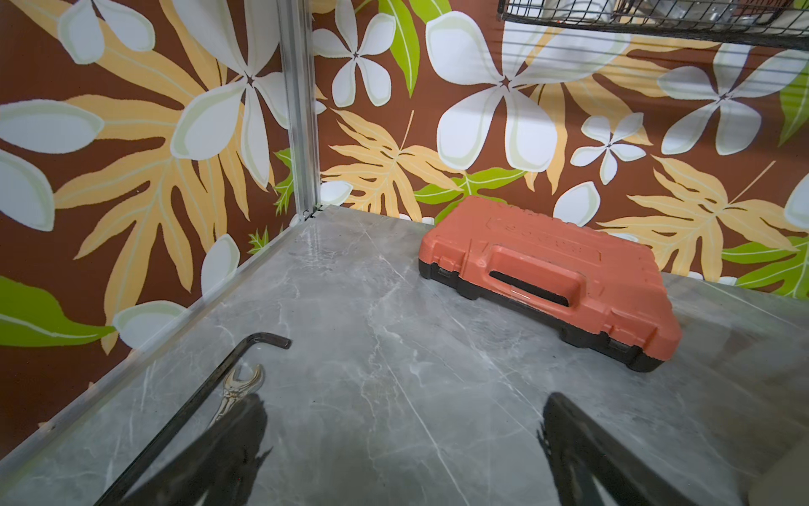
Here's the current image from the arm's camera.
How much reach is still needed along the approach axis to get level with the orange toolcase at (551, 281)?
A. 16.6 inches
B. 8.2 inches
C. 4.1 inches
B. 8.2 inches
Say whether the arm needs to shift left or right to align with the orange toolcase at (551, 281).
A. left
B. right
B. right
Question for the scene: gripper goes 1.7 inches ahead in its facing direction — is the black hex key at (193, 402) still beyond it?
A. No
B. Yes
B. Yes
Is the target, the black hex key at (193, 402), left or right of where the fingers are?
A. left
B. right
A. left
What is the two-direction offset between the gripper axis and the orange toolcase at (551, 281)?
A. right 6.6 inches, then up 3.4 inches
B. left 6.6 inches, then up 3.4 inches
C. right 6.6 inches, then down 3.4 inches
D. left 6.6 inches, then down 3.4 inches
C. right 6.6 inches, then down 3.4 inches
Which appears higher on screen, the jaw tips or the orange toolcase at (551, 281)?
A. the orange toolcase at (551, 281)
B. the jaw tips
A. the orange toolcase at (551, 281)
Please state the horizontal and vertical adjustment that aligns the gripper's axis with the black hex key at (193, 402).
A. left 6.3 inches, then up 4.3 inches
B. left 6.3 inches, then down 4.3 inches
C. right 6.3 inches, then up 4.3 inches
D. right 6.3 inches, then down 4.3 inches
B. left 6.3 inches, then down 4.3 inches
